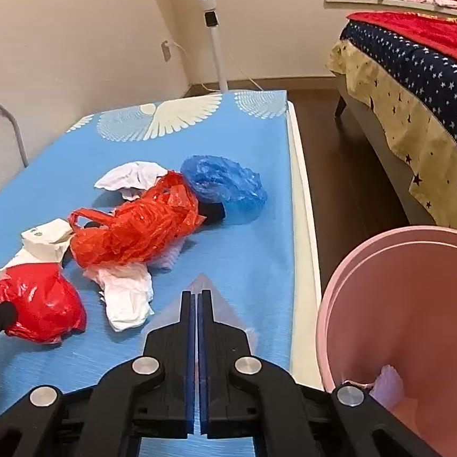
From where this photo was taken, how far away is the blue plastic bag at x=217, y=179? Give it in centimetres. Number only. 32.3
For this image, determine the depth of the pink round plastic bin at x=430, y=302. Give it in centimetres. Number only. 30.0
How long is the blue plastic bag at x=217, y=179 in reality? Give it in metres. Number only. 0.094
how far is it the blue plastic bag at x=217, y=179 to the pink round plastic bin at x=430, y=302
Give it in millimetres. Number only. 285
